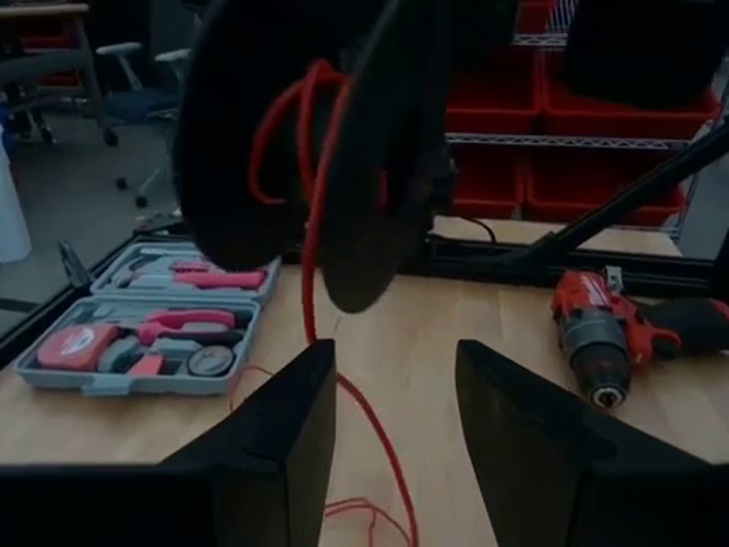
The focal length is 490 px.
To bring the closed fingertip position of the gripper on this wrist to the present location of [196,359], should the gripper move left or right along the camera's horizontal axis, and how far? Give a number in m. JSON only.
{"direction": "left", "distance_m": 0.161}

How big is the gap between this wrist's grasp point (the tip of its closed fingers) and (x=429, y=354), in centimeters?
38.0

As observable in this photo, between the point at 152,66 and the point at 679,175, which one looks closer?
the point at 679,175

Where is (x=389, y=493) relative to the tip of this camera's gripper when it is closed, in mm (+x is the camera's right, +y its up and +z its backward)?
(10, -136, -239)

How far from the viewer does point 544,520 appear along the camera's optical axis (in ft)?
0.23

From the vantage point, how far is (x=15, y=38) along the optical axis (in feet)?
11.06

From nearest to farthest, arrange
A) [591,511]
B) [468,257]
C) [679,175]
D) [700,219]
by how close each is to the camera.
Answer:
[591,511] < [679,175] < [468,257] < [700,219]

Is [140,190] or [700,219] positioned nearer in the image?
[700,219]

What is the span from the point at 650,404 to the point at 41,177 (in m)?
3.87

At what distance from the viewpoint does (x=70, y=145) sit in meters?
3.95

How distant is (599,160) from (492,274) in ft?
5.09

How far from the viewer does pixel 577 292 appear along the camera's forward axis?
18.72 inches

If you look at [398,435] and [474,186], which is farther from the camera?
[474,186]

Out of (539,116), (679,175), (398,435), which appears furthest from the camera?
(539,116)

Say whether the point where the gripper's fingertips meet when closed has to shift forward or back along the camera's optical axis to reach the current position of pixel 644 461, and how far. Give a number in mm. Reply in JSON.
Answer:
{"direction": "back", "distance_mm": 51}

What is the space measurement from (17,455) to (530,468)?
0.44 metres

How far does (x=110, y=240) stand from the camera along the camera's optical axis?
2.49 meters

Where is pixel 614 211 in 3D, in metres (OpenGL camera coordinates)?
(0.269, 0.066, -0.534)

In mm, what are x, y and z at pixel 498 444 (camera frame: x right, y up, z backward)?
(22, -29, -82)

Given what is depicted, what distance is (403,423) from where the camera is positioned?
405 mm

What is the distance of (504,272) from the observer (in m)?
0.59

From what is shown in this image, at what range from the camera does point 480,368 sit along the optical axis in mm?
89

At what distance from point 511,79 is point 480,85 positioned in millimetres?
112

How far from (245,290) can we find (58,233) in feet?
8.24

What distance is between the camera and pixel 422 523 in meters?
0.33

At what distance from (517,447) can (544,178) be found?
2.02 metres

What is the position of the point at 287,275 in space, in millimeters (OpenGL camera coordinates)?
(-96, -3, -614)
